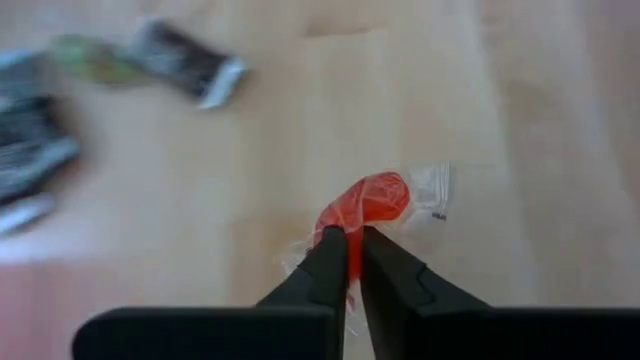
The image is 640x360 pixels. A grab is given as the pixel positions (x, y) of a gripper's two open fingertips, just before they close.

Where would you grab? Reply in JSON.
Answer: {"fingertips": [[150, 100], [204, 27]]}

